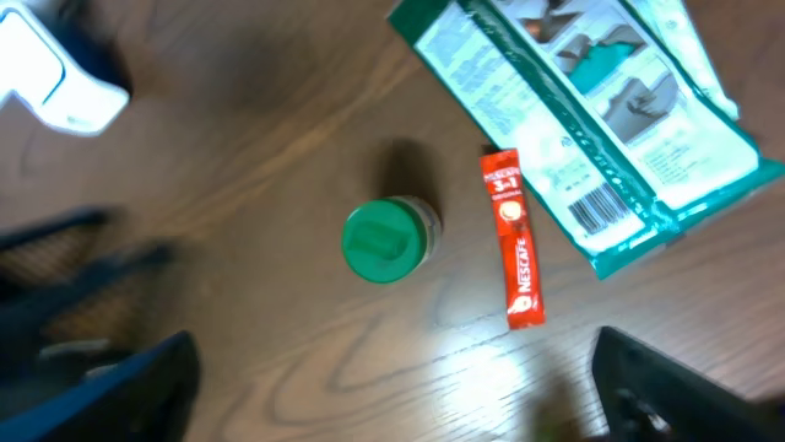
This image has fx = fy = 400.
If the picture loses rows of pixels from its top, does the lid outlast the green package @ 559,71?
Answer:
Yes
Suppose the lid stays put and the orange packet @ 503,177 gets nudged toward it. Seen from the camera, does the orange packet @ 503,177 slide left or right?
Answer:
Left
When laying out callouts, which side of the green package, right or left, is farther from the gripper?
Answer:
Right
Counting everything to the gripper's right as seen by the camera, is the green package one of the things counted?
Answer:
Yes
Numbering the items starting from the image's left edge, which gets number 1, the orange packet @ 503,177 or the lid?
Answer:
The lid
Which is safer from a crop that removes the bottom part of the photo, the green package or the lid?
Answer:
The green package
